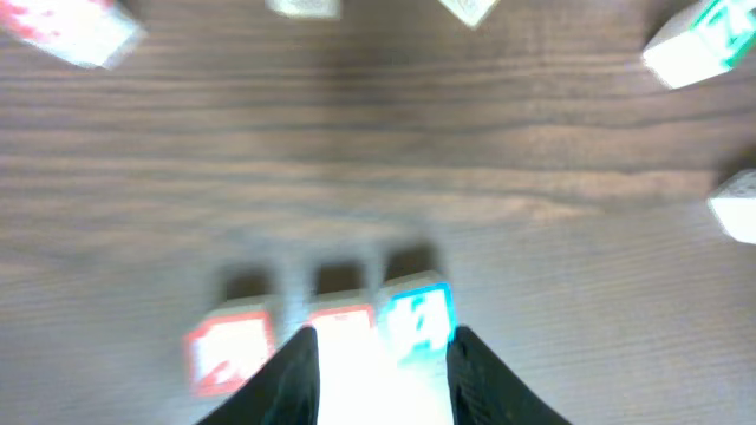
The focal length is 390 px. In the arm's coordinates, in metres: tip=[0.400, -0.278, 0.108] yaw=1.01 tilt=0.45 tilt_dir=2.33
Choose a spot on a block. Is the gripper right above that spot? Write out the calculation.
Block: pixel (734, 200)
Where the gripper would land: (353, 271)
Error right in the image ≈ 0.209 m
Error up in the image ≈ 0.041 m
Image right, in the arm's axes = (cos(yaw), sin(yaw)) = (cos(1.01), sin(1.01)) = (0.532, 0.847)
Image up, in the arm's axes = (-sin(yaw), cos(yaw)) = (-0.847, 0.532)
Move = error right · image right + error up · image up = 0.209 · (0.532, 0.847) + 0.041 · (-0.847, 0.532) = (0.076, 0.199) m
New position = tip + move = (0.400, -0.278) + (0.076, 0.199) = (0.476, -0.079) m
Distance to move = √(0.076² + 0.199²) = 0.213 m
Lined up (within 0.02 m)? 0.213 ≥ 0.02, so no
